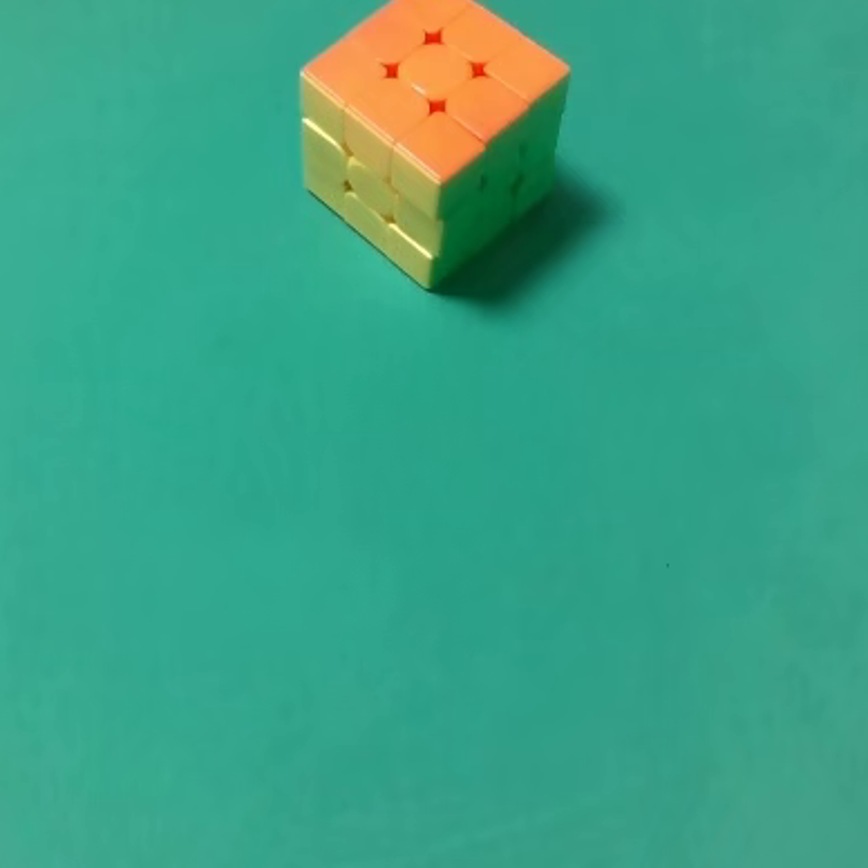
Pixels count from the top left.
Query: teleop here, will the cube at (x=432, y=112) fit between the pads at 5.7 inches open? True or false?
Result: True.
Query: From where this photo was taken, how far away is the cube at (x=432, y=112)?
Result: 0.384 metres.
